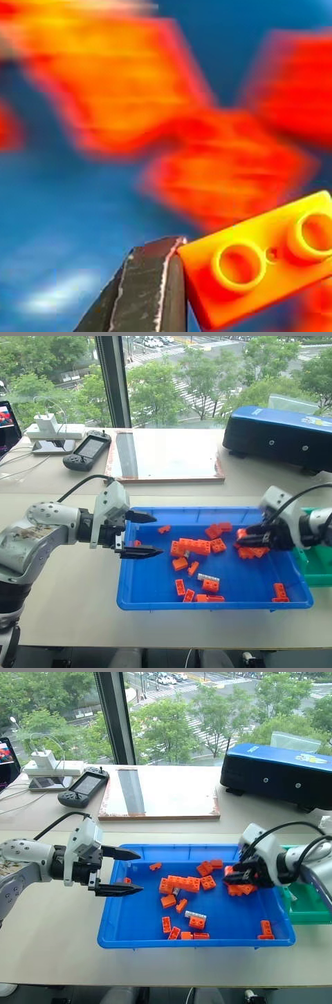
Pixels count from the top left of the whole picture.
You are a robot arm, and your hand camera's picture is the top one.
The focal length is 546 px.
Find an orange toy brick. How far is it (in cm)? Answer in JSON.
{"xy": [268, 259], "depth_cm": 10.0}
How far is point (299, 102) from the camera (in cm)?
16.2
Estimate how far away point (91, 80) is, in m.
0.167
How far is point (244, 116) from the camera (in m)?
0.168
